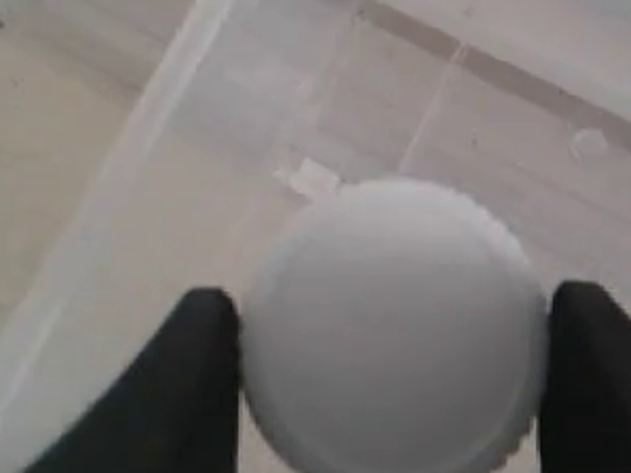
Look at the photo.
line length the spot at pixel (144, 148) to the spot at pixel (283, 3) (millimetres): 105
the spot at pixel (526, 298) depth value (millimetres): 112
the spot at pixel (144, 148) or the spot at pixel (370, 317) nearer camera: spot at pixel (370, 317)
camera-nearest of the spot at pixel (456, 404) and the spot at pixel (283, 3): spot at pixel (456, 404)
the spot at pixel (547, 436) depth estimate (millimetres): 113
